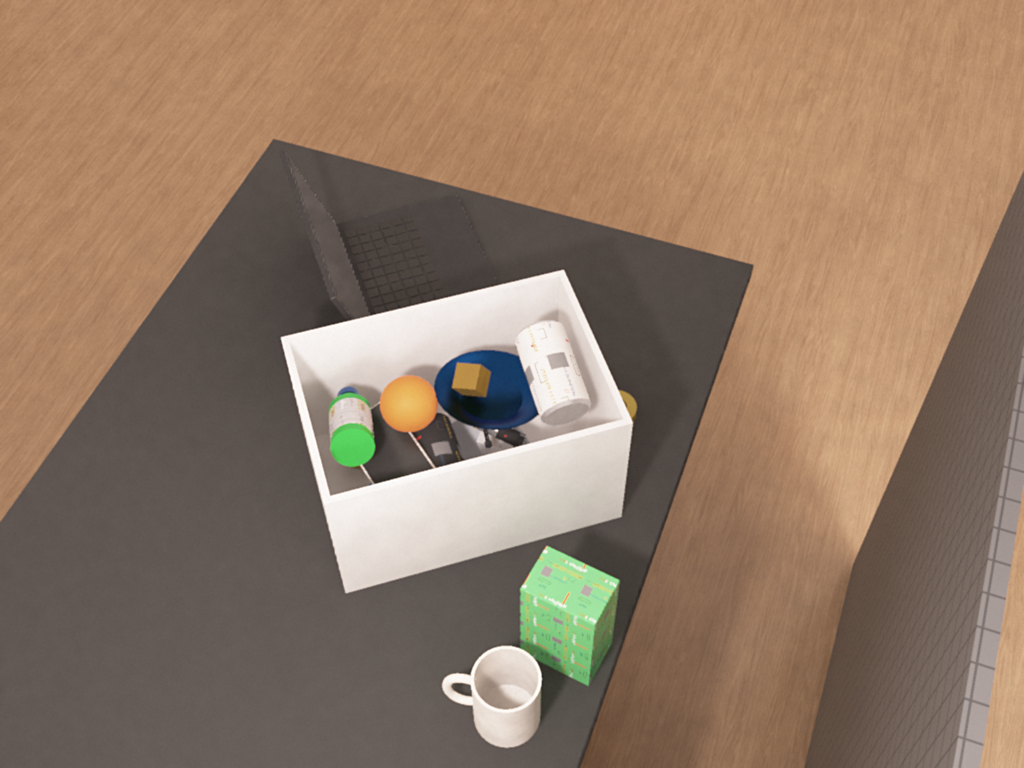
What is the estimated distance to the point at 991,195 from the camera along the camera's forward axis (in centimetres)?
315.6

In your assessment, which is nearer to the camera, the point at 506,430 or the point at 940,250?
the point at 506,430

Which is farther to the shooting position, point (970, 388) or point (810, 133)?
point (810, 133)

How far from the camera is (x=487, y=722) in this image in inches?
57.45

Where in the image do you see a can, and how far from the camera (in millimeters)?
(552, 372), 1567 millimeters

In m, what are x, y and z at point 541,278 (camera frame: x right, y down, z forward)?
(0.039, -0.139, 1.659)

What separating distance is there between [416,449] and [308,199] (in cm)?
46.2

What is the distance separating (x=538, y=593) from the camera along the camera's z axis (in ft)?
4.720

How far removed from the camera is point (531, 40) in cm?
353.6

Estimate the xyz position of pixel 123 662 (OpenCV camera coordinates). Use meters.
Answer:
(-0.486, 0.349, 1.573)

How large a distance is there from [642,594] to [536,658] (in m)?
0.960

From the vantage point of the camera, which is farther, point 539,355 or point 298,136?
point 298,136

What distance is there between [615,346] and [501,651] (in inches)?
22.41

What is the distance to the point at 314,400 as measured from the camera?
1.709 meters

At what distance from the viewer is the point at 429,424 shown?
1.655 metres

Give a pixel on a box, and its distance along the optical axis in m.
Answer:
(567, 614), 1.430 m

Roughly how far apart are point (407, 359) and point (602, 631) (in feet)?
1.522

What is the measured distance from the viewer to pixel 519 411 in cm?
162.3

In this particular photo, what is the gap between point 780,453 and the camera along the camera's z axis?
2.695 m
